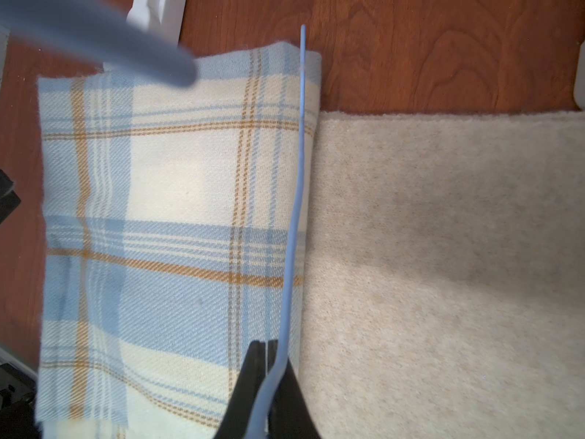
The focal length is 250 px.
Which one's nearer, the spot at (549, 47) or the spot at (58, 236)?
The spot at (549, 47).
Between the spot at (540, 332) and the spot at (91, 420), which is nearer the lens?
The spot at (540, 332).
What distance separates the spot at (510, 377) from the camera?
Roughly 0.168 m.
How far is the spot at (37, 165) from me, looking through this camera?
Roughly 0.331 m.
What distance is the spot at (540, 141) from the camera at?
Roughly 0.177 m.
